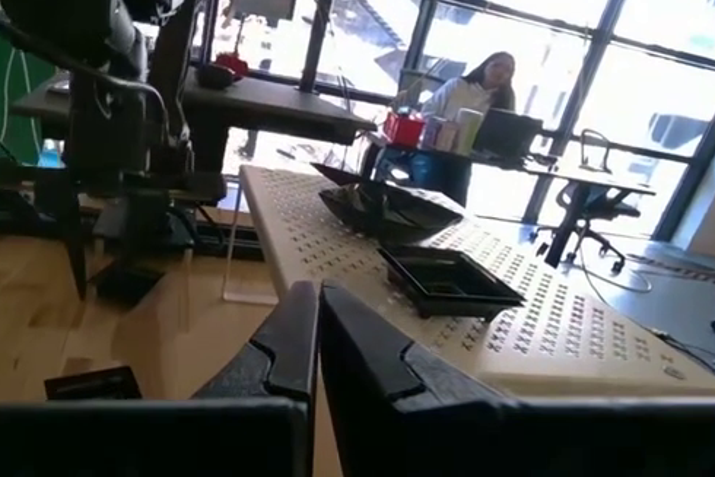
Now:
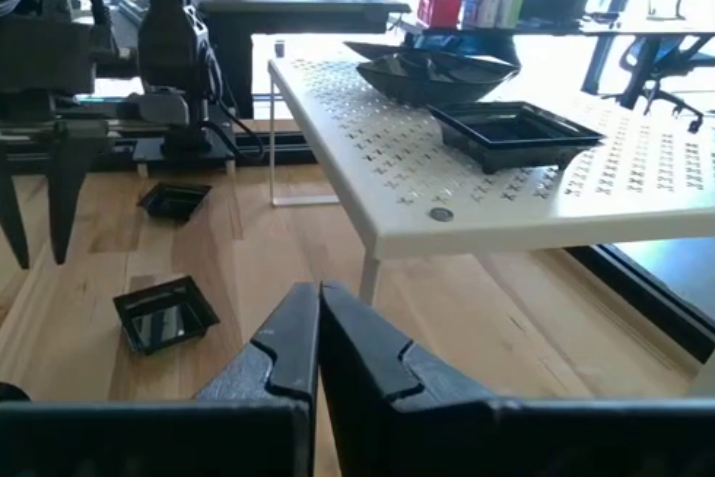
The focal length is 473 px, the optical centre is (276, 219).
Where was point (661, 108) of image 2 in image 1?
[590, 246]
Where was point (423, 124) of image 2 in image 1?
[373, 257]
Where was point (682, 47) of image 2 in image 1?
[608, 195]
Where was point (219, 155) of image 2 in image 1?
[179, 242]
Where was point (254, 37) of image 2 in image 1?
[230, 129]
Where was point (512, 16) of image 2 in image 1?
[467, 145]
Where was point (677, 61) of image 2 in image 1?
[604, 207]
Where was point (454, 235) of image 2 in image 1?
hidden
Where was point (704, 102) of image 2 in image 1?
[625, 246]
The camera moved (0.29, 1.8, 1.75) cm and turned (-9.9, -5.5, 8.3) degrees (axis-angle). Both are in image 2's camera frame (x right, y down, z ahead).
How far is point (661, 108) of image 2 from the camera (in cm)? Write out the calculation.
In image 1: (590, 246)
Lens distortion: small
With the camera's turn undone = (590, 246) rotated by (9.9, 5.5, -8.3) degrees = (660, 110)
Shift in y = 110 − 108 = 2 px, too small to triangulate
Depth ≈ 332.8 cm
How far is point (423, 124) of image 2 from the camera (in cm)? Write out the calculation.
In image 1: (373, 257)
Lens distortion: small
With the camera's turn undone = (373, 257) rotated by (9.9, 5.5, -8.3) degrees = (420, 157)
Shift in y = 157 − 124 = 33 px
Pixels from centre = 157 − 219 = -62 px
Depth = (focal length × move down − pixels from centre × move ahead) / shift = (473 × 1.8 − (-62) × 1.75) / 33 = (851.4 − (-108.5)) / 33 = 959.9 / 33 = 29.1 cm
